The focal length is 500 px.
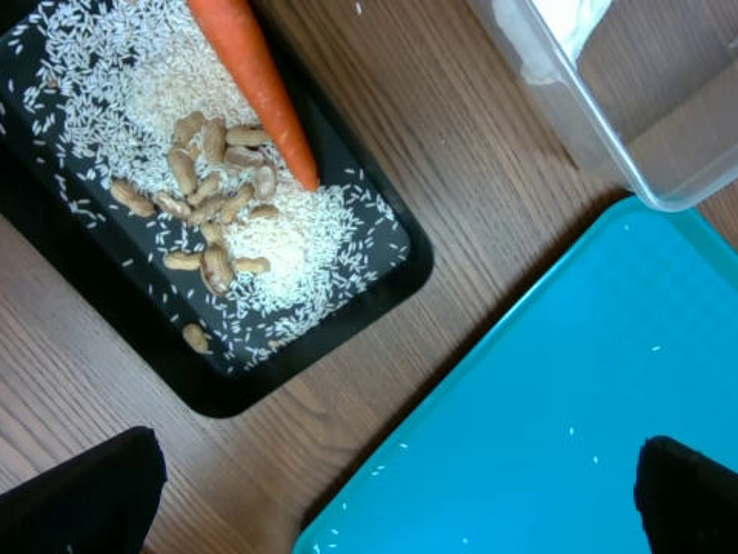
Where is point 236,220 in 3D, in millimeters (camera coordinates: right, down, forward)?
(-86, -36, 330)

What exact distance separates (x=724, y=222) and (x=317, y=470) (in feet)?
1.17

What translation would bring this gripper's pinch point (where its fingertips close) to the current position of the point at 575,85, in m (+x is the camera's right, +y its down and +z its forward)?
(0.090, -0.122, 0.127)

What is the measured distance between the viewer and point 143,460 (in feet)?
0.30

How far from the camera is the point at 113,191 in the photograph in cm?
32.5

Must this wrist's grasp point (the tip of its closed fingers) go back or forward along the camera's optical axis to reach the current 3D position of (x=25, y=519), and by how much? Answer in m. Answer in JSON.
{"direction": "back", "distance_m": 0.030}

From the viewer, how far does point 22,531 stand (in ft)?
0.21

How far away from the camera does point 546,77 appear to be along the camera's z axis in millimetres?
271

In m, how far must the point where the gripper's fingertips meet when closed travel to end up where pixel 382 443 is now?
0.30

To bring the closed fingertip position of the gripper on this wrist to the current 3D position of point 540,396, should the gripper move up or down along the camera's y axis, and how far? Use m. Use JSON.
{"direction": "down", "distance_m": 0.058}

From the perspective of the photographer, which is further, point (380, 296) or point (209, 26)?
point (380, 296)

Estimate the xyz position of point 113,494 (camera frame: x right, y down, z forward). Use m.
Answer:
(-0.041, 0.035, 0.082)

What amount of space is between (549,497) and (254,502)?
24.0 cm

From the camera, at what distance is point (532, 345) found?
36.5cm

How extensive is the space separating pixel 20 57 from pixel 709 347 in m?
0.51

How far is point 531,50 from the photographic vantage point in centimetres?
25.5

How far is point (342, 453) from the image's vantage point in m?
0.39

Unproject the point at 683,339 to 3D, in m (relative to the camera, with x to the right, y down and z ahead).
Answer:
(0.242, 0.048, 0.367)

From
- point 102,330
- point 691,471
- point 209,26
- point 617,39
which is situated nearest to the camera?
point 691,471

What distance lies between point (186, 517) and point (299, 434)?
0.377 ft

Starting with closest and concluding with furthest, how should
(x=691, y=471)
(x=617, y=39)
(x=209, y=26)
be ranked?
(x=691, y=471), (x=209, y=26), (x=617, y=39)

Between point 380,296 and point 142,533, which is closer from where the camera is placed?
point 142,533

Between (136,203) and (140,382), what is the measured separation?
0.13 m

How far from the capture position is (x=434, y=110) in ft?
1.05

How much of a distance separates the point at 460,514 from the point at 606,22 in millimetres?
378

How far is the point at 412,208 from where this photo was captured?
0.34 meters

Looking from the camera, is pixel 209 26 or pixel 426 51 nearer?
pixel 209 26
